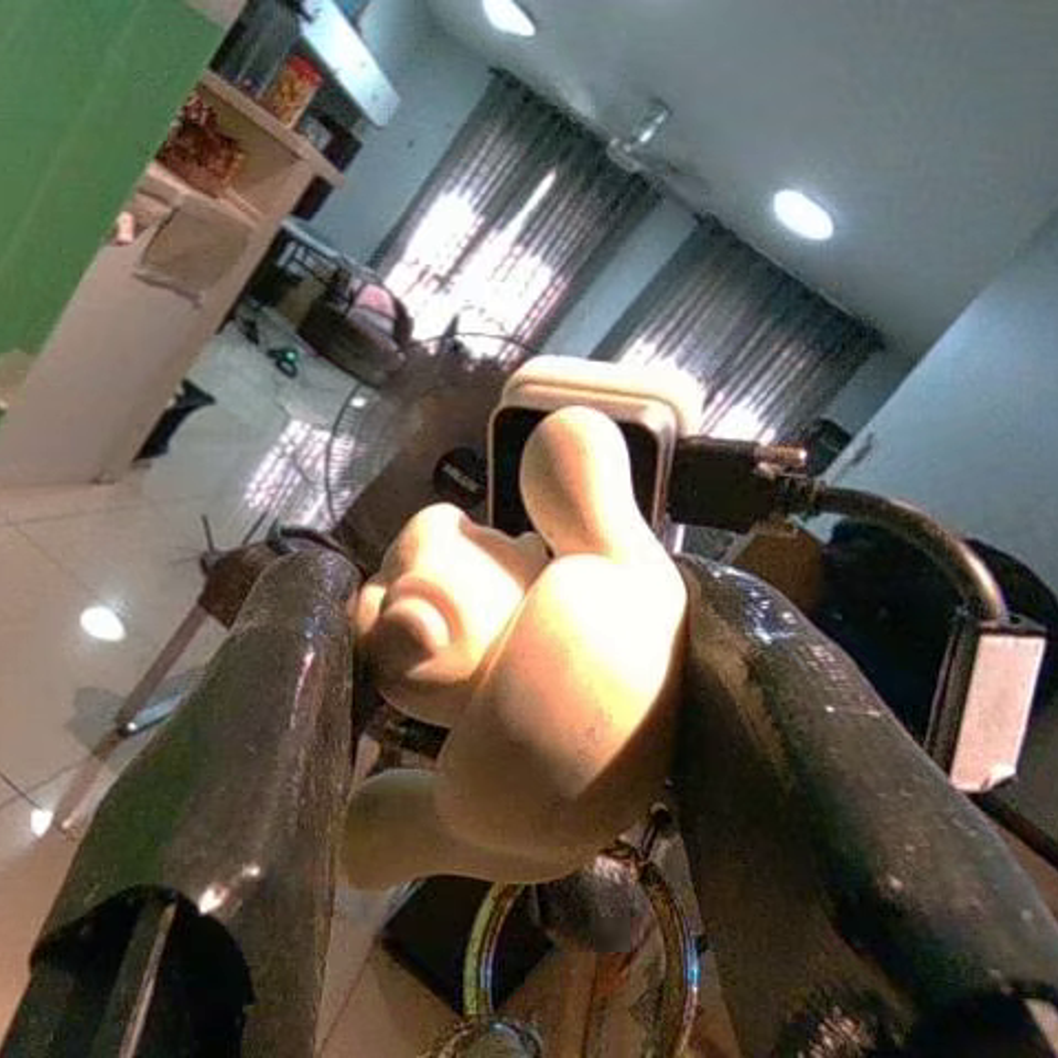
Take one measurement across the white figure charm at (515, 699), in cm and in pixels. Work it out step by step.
Physical span ≈ 4.7 cm
Opposite edges: (506, 881), (528, 445)
Span in the image = √((528 − 506)² + (881 − 445)²) = 437 px
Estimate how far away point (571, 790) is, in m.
0.083
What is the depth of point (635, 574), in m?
0.091
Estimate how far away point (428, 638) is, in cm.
9.0
